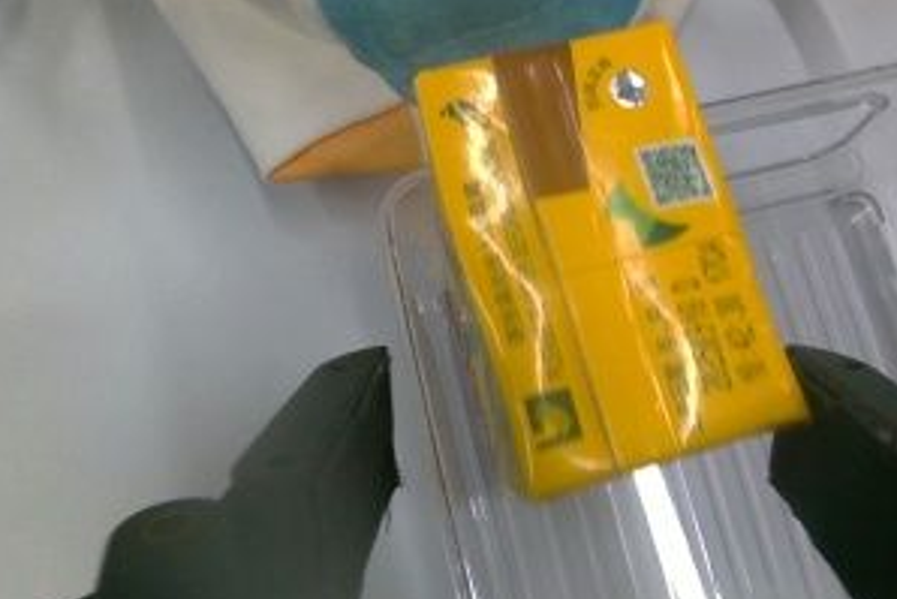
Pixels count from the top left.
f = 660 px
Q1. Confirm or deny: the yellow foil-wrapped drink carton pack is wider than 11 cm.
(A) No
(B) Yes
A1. A

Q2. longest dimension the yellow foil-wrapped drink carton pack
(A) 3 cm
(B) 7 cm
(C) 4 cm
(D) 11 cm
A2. B

